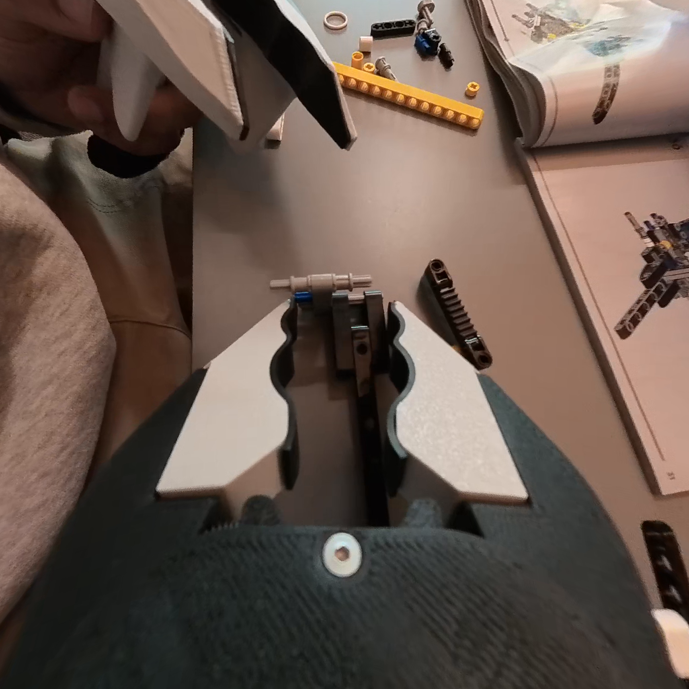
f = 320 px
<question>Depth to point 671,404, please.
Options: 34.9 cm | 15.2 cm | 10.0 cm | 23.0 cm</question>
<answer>15.2 cm</answer>
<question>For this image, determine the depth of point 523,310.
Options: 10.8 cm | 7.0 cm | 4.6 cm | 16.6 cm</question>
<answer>16.6 cm</answer>
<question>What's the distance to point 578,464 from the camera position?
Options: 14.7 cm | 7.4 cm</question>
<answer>14.7 cm</answer>
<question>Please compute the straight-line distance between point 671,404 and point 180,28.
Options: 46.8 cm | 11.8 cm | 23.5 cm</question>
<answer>23.5 cm</answer>
